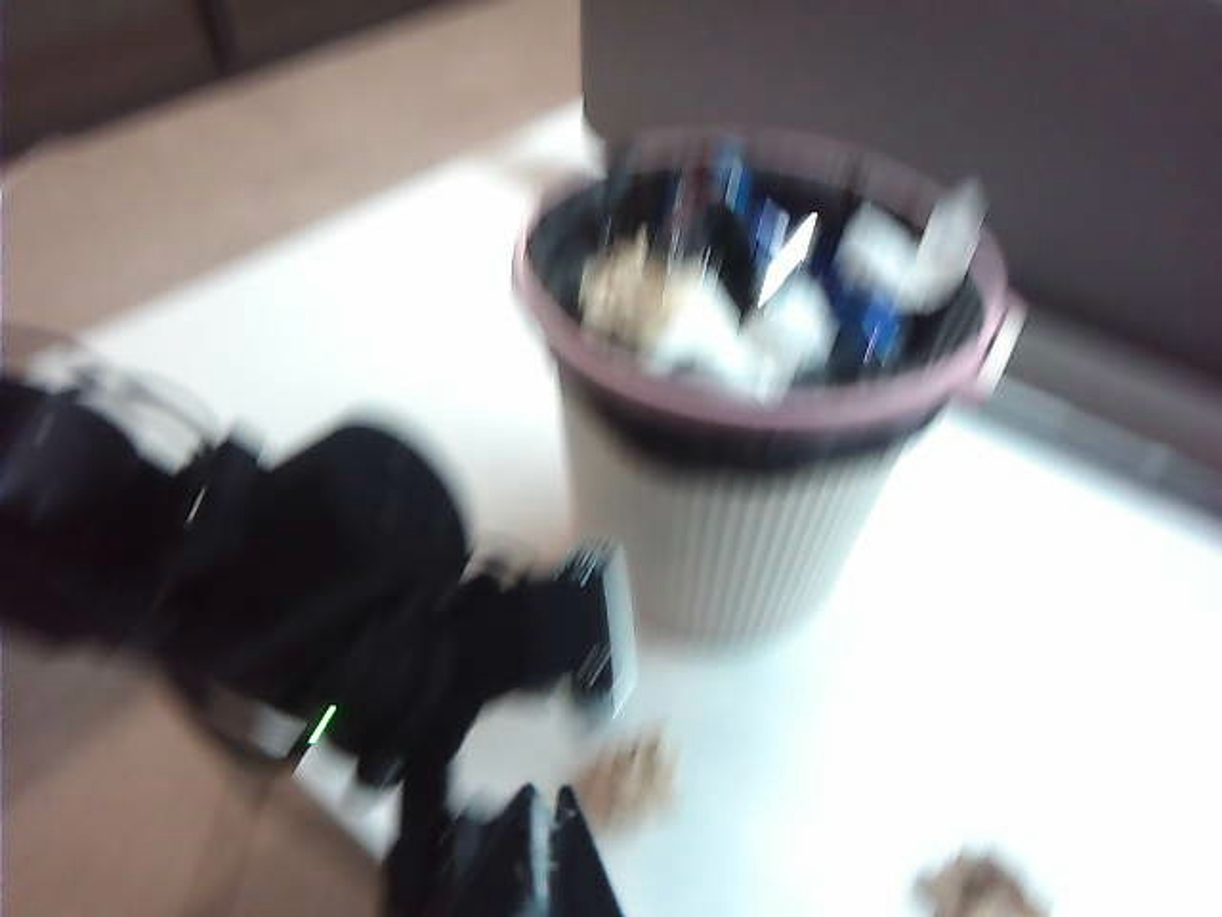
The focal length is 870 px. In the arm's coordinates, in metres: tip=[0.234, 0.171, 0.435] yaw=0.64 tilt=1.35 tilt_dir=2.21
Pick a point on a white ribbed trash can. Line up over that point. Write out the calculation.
White ribbed trash can: at (736, 505)
Going straight down, the gripper lands: below the picture
Offset right in the picture ≈ 0.060 m
Offset up in the picture ≈ 0.252 m
Picture right, in the arm's axes = (cos(yaw), sin(yaw)) = (cos(0.64), sin(0.64)) = (0.802, 0.597)
Picture up, in the arm's axes = (-sin(yaw), cos(yaw)) = (-0.597, 0.802)
Move = offset right × picture right + offset up × picture up = 0.060 × (0.802, 0.597) + 0.252 × (-0.597, 0.802) = (-0.102, 0.238) m
New position = tip + move = (0.234, 0.171) + (-0.102, 0.238) = (0.132, 0.409) m
Length of the move = √((-0.102)² + 0.238²) = 0.259 m
Lined up already (within 0.02 m)? 0.259 ≥ 0.02, so no
